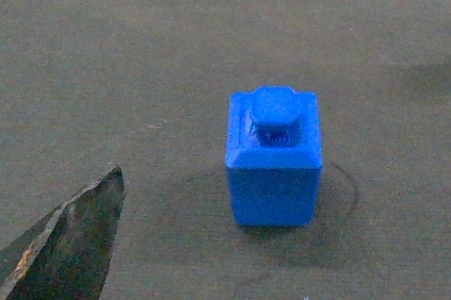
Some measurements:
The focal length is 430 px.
How wide does the plain blue bin measure? Roughly is fine. Tell me briefly.
That'd be about 4 centimeters.
please estimate depth for the plain blue bin
Roughly is fine. Tell me briefly.
Estimated at 20 centimeters.
